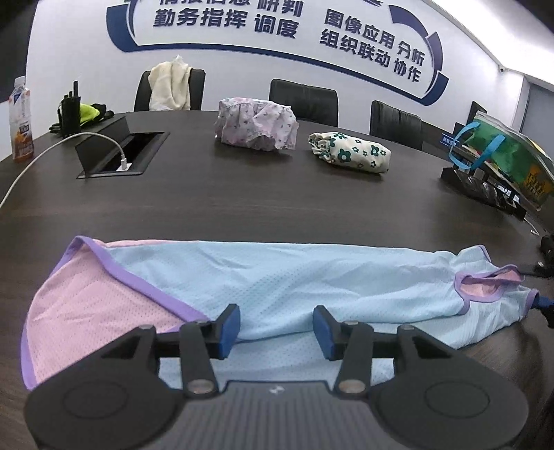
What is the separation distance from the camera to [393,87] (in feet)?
7.968

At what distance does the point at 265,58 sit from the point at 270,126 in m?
2.312

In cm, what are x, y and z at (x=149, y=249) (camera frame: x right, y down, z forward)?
(-11.3, -0.1, 20.7)

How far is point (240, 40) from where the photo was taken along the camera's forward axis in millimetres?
1867

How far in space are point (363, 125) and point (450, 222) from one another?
278.4 cm

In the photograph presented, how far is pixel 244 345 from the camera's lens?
15.8 cm

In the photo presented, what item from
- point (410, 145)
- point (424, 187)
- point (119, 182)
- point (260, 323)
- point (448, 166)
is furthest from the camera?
point (410, 145)

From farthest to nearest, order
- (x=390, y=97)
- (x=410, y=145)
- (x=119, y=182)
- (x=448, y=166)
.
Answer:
(x=390, y=97) > (x=410, y=145) > (x=448, y=166) > (x=119, y=182)

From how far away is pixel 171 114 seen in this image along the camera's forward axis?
0.780 metres

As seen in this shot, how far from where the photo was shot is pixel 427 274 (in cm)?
23.2

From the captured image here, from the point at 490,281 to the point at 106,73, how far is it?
304.5 centimetres

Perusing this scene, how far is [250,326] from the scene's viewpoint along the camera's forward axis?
0.538ft

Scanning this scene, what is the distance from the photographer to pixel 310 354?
160 mm

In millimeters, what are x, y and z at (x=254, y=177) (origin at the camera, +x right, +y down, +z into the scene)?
(-35, -113, 388)

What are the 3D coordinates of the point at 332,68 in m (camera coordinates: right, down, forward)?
(0.597, -1.961, 2.214)

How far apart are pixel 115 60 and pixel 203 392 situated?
2939 millimetres

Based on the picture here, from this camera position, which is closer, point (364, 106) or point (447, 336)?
point (447, 336)

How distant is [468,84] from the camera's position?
94.72 inches

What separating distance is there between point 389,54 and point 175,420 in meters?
3.417

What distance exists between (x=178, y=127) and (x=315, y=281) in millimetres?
628

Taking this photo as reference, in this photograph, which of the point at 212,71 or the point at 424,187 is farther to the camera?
the point at 212,71

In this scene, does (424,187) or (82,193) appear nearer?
(82,193)

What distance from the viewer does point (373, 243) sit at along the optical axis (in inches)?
11.55
